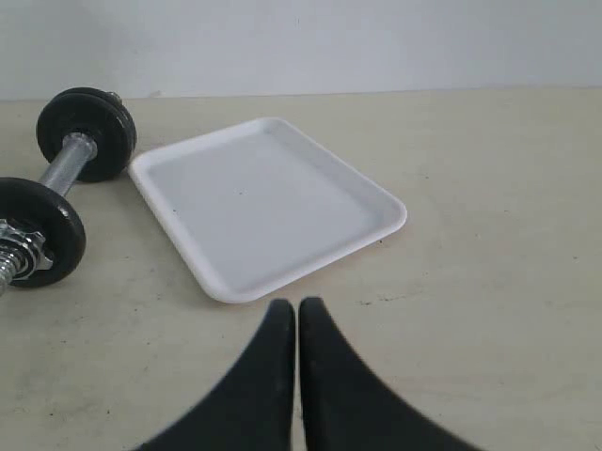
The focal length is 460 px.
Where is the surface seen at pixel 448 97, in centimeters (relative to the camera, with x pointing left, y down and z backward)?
(-20.2, -14.7, -63.3)

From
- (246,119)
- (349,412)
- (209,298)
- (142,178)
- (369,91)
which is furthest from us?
(369,91)

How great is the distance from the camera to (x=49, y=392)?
0.967 feet

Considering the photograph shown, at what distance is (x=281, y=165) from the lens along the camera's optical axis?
50.3cm

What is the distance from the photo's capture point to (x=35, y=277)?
14.00 inches

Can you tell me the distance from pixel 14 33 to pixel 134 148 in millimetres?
294

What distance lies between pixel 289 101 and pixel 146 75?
0.204 m

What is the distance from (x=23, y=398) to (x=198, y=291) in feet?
0.419

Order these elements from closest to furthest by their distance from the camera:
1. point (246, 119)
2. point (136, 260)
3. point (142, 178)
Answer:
point (136, 260) → point (142, 178) → point (246, 119)

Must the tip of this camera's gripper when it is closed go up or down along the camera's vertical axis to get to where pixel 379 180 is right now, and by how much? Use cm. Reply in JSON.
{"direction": "up", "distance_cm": 5.7}

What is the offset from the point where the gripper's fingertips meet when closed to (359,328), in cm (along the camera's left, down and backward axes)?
(-4.3, 5.4, -20.5)

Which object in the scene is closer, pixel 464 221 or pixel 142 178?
pixel 464 221

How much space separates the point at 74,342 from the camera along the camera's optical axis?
0.325 meters

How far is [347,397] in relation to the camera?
7.3 centimetres

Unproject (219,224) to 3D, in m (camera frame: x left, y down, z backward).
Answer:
(0.073, 0.017, -0.424)

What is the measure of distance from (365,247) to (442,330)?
0.319ft

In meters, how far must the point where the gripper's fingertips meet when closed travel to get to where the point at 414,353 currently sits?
0.212

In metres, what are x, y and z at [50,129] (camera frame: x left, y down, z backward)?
(0.248, -0.076, -0.466)

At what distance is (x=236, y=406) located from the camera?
0.070m

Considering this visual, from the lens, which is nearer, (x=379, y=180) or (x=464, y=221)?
(x=464, y=221)

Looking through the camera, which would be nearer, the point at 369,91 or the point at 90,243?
the point at 90,243

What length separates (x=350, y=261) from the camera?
37.9 cm

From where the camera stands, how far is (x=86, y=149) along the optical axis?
1.498 feet

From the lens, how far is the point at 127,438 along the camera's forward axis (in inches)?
10.58

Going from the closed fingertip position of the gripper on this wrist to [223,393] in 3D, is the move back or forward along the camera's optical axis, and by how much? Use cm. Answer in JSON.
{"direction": "back", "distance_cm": 4.6}

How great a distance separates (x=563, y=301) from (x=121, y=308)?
0.324 metres

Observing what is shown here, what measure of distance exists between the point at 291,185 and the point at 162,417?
25.3cm
